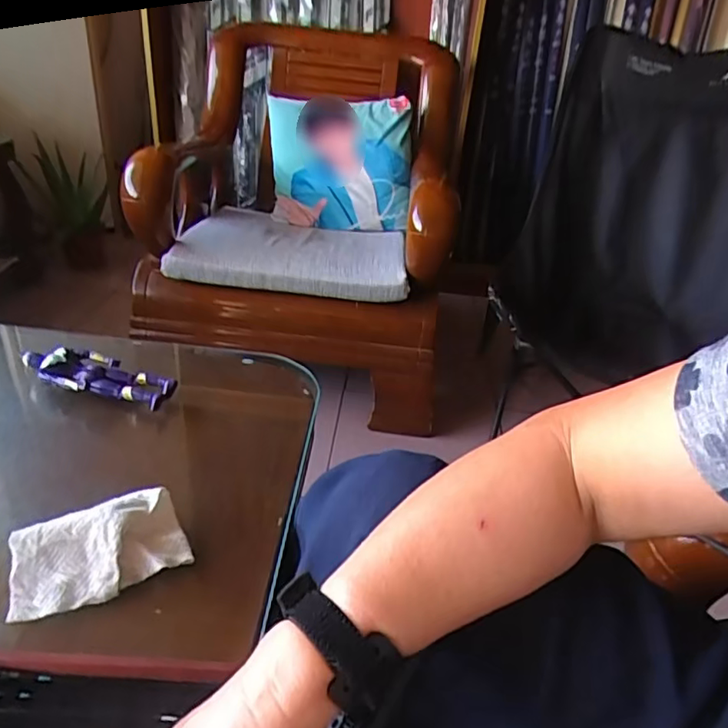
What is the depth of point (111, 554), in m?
0.428
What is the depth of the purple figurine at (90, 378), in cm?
63.4
